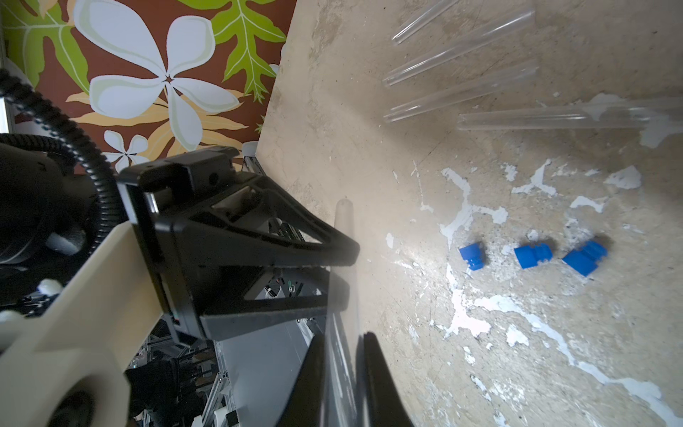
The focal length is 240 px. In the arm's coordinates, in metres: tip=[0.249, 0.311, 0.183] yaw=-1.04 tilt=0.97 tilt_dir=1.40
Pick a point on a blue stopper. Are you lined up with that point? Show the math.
Blue stopper: pixel (530, 254)
Where the gripper would land if lowered vertically: (489, 290)
Gap right in the image ≈ 0.034 m
Gap up in the image ≈ 0.032 m
Image right, in the arm's axes = (cos(yaw), sin(yaw)) = (cos(-1.04), sin(-1.04)) = (0.506, -0.862)
Image up, in the arm's axes = (-sin(yaw), cos(yaw)) = (0.862, 0.506)
Move = gap right · image right + gap up · image up = 0.034 · (0.506, -0.862) + 0.032 · (0.862, 0.506) = (0.045, -0.013) m
Target = tip + move = (0.249, 0.311) + (0.045, -0.013) = (0.294, 0.298) m
Distance to move = √(0.045² + (-0.013)²) = 0.047 m
Lined up (within 0.02 m)? 0.047 ≥ 0.02, so no
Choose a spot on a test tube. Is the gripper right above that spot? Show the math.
Test tube: pixel (494, 82)
Where the gripper would land if lowered vertically: (489, 290)
Gap right in the image ≈ 0.017 m
Gap up in the image ≈ 0.167 m
Image right, in the arm's axes = (cos(yaw), sin(yaw)) = (cos(-1.04), sin(-1.04)) = (0.506, -0.862)
Image up, in the arm's axes = (-sin(yaw), cos(yaw)) = (0.862, 0.506)
Move = gap right · image right + gap up · image up = 0.017 · (0.506, -0.862) + 0.167 · (0.862, 0.506) = (0.153, 0.070) m
Target = tip + move = (0.249, 0.311) + (0.153, 0.070) = (0.402, 0.381) m
Distance to move = √(0.153² + 0.070²) = 0.168 m
Lined up (within 0.02 m)? 0.168 ≥ 0.02, so no
